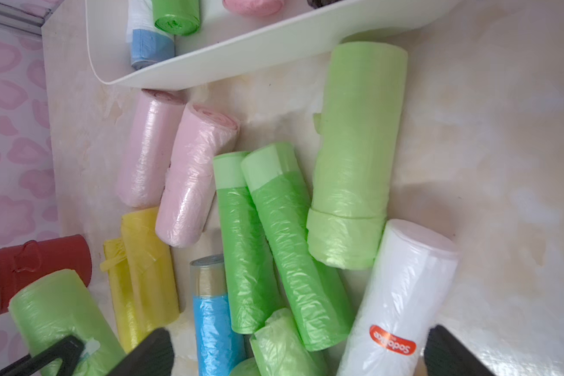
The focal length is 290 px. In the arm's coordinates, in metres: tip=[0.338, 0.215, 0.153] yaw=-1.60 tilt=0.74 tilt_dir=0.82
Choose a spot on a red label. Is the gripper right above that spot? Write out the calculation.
Red label: at (387, 341)
Where the gripper would land: (388, 268)
Gap right in the image ≈ -0.001 m
Gap up in the image ≈ -0.042 m
Image right, in the arm's axes = (cos(yaw), sin(yaw)) = (cos(-1.60), sin(-1.60)) = (-0.029, -1.000)
Image up, in the arm's axes = (-sin(yaw), cos(yaw)) = (1.000, -0.029)
Move = gap right · image right + gap up · image up = -0.001 · (-0.029, -1.000) + (-0.042) · (1.000, -0.029) = (-0.042, 0.002) m
New position = tip + move = (0.338, 0.215) + (-0.042, 0.002) = (0.296, 0.217) m
Distance to move = √((-0.042)² + 0.002²) = 0.042 m
Lined up (within 0.02 m)? 0.042 ≥ 0.02, so no
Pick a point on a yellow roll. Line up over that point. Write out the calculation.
Yellow roll: at (151, 276)
Where the gripper would land: (388, 268)
Gap right in the image ≈ -0.269 m
Gap up in the image ≈ -0.052 m
Image right, in the arm's axes = (cos(yaw), sin(yaw)) = (cos(-1.60), sin(-1.60)) = (-0.029, -1.000)
Image up, in the arm's axes = (-sin(yaw), cos(yaw)) = (1.000, -0.029)
Move = gap right · image right + gap up · image up = -0.269 · (-0.029, -1.000) + (-0.052) · (1.000, -0.029) = (-0.044, 0.271) m
New position = tip + move = (0.338, 0.215) + (-0.044, 0.271) = (0.294, 0.486) m
Distance to move = √((-0.044)² + 0.271²) = 0.275 m
Already lined up (within 0.02 m)? 0.275 ≥ 0.02, so no
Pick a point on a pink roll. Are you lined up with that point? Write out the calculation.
Pink roll: at (206, 136)
Where the gripper would land: (388, 268)
Gap right in the image ≈ -0.160 m
Gap up in the image ≈ 0.087 m
Image right, in the arm's axes = (cos(yaw), sin(yaw)) = (cos(-1.60), sin(-1.60)) = (-0.029, -1.000)
Image up, in the arm's axes = (-sin(yaw), cos(yaw)) = (1.000, -0.029)
Move = gap right · image right + gap up · image up = -0.160 · (-0.029, -1.000) + 0.087 · (1.000, -0.029) = (0.092, 0.157) m
New position = tip + move = (0.338, 0.215) + (0.092, 0.157) = (0.430, 0.372) m
Distance to move = √(0.092² + 0.157²) = 0.182 m
Lined up (within 0.02 m)? 0.182 ≥ 0.02, so no
